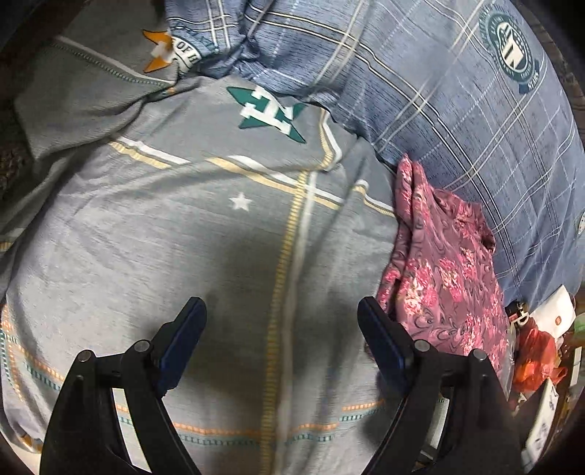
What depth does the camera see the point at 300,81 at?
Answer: 0.231 m
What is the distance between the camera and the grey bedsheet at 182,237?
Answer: 0.144 m
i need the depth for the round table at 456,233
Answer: no round table visible
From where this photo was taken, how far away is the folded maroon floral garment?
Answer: 0.197 m
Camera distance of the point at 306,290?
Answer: 0.156 m
